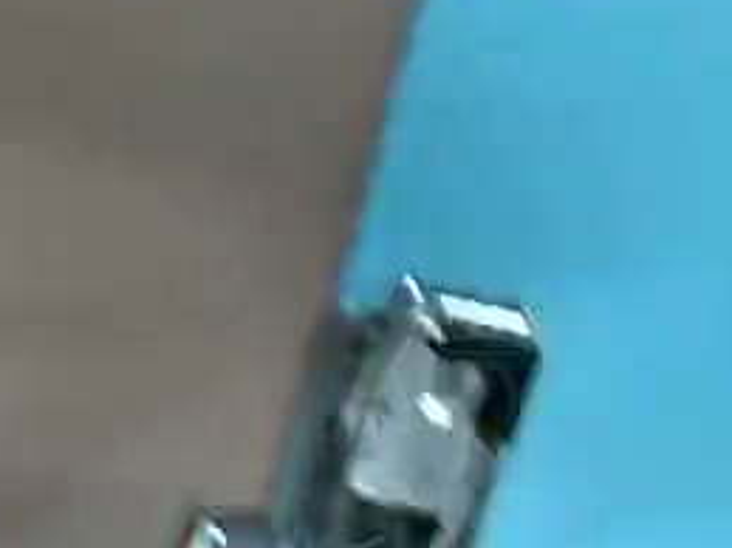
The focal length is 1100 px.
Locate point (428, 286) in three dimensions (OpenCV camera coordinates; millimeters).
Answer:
(8, 2, 157)

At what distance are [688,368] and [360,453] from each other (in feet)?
0.17

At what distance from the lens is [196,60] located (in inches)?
5.81

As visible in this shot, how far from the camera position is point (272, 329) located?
0.515 feet

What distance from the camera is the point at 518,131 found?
156 mm

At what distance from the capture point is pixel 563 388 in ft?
0.54

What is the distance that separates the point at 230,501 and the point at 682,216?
7.7 centimetres

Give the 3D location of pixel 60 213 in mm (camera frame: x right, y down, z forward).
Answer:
(-43, -8, 149)

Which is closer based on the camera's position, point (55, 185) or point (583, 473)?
point (55, 185)

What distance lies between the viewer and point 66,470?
15.7 cm

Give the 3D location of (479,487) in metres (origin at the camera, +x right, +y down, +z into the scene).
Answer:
(0.015, 0.029, 0.156)

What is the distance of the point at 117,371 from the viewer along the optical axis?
155mm

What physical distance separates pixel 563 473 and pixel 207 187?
0.07 m

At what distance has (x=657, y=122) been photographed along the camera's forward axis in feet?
0.52

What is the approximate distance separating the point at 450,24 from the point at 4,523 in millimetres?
96

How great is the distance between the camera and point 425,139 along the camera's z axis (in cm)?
15.5

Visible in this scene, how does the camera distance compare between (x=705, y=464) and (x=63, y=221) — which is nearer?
(x=63, y=221)

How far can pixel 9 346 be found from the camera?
152 mm

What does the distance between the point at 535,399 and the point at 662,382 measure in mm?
19

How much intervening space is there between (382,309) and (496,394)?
0.062 ft
